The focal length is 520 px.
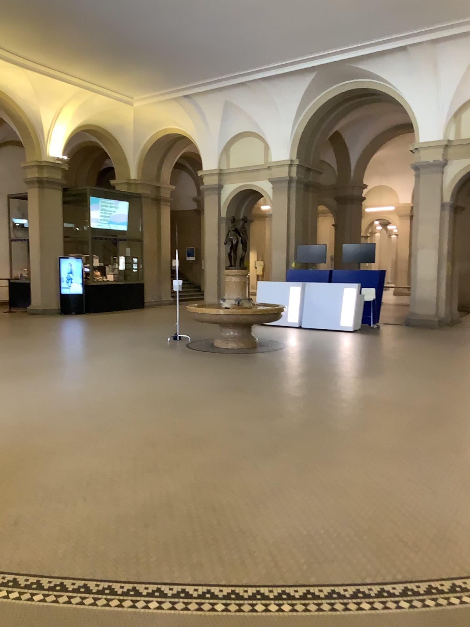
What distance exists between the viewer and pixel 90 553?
284cm

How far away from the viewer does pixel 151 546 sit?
2.92 metres

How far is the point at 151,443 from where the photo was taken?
14.9 feet

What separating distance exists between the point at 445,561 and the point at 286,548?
849mm

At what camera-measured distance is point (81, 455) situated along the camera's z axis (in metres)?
4.23

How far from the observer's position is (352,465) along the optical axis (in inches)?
161

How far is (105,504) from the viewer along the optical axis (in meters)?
3.40

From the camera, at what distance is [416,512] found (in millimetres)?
3342

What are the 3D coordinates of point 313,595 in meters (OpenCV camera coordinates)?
(0.38, 1.38, 2.48)

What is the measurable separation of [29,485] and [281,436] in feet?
7.11

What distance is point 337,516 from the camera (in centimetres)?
327

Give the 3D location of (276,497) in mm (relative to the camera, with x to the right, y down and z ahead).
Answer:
(290, 1295, 3533)

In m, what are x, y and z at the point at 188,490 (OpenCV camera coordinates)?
(-0.32, 1.28, 3.63)

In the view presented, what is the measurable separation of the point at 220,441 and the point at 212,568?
1920 mm

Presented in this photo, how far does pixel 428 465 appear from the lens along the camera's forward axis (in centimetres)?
408
